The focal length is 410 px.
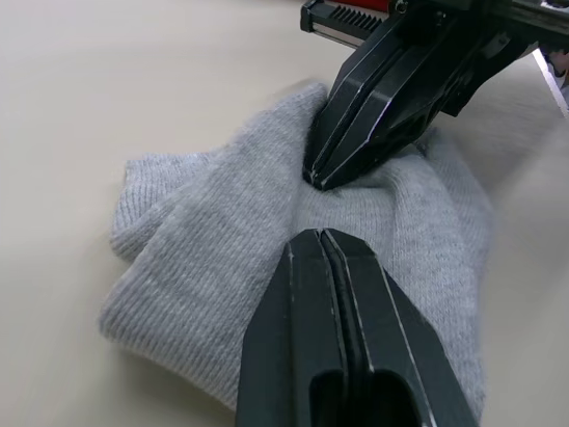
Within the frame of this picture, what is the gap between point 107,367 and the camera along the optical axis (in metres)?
0.09

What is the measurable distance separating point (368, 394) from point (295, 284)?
0.066ft

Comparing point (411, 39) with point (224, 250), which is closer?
point (224, 250)

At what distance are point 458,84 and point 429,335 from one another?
0.11 m

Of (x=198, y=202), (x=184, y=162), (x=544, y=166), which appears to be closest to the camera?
(x=198, y=202)

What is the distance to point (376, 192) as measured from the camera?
0.12 m

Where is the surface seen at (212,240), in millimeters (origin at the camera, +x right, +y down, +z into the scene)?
(-15, 6, 85)

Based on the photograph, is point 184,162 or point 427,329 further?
point 184,162

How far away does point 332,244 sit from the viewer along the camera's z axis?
0.265 feet

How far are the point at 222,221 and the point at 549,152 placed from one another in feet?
0.54

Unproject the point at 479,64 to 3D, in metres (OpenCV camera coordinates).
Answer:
(0.069, -0.053, 0.145)

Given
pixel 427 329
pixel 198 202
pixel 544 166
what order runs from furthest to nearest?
1. pixel 544 166
2. pixel 198 202
3. pixel 427 329

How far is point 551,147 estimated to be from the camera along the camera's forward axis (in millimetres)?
187

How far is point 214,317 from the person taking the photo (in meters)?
0.08

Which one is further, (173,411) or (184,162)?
(184,162)

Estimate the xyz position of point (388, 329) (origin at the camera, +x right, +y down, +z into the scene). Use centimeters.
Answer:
(1.6, 1.7, 6.2)

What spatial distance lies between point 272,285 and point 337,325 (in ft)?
0.05

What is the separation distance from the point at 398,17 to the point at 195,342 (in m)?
0.13

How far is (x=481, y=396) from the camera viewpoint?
0.08 metres

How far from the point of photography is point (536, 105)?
8.33 inches

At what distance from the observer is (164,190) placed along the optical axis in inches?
4.13

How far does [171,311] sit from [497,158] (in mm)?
151

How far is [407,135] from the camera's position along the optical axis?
0.13m
